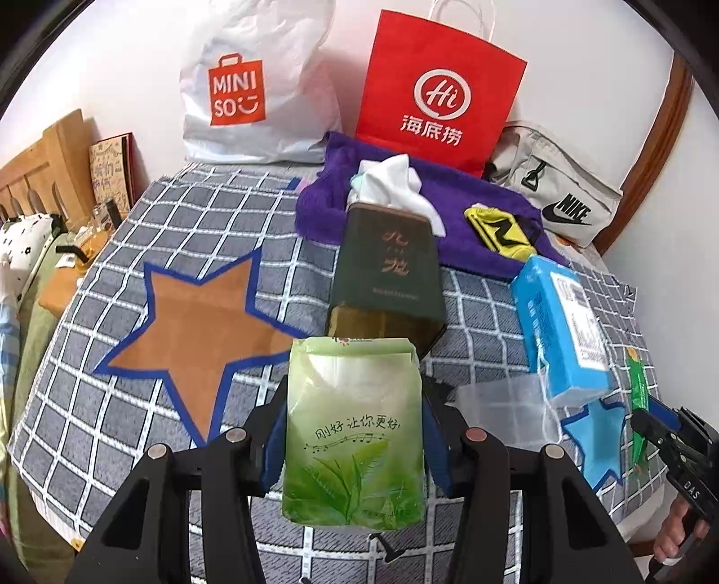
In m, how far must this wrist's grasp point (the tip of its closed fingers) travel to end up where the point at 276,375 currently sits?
0.086

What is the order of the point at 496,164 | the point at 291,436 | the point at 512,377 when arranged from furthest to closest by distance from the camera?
1. the point at 496,164
2. the point at 512,377
3. the point at 291,436

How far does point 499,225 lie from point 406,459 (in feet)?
1.152

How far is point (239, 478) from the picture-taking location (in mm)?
61

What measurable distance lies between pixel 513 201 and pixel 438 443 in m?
0.467

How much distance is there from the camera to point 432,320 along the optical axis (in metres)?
0.173

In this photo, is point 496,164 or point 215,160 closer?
point 215,160

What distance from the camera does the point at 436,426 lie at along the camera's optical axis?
82mm

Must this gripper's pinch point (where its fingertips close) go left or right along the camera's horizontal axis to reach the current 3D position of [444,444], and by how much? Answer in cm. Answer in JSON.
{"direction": "right", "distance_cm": 2.7}

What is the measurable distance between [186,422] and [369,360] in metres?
0.149

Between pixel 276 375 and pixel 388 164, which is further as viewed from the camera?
pixel 388 164

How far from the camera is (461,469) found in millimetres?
65

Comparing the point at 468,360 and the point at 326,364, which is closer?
the point at 326,364

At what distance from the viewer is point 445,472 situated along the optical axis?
0.221 feet

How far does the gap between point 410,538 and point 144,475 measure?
172 millimetres

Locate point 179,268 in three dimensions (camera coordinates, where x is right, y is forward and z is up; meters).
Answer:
(-0.170, 0.228, 0.043)

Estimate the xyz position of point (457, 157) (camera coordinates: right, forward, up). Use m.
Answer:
(0.167, 0.379, 0.252)

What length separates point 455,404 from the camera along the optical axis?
8.08 inches

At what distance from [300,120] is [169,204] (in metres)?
0.203

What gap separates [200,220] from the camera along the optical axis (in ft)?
0.891

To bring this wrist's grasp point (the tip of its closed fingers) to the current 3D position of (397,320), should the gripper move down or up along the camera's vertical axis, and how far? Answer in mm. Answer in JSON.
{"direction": "up", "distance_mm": 30}

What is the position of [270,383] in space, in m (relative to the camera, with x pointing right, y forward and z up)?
(-0.061, 0.188, -0.052)

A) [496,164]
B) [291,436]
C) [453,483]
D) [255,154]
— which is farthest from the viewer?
[496,164]

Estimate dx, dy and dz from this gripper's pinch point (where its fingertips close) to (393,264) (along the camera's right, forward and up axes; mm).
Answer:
(27, 61, 68)

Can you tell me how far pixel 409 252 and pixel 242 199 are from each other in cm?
22.9

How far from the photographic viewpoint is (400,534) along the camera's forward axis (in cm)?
14.1

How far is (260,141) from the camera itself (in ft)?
1.016
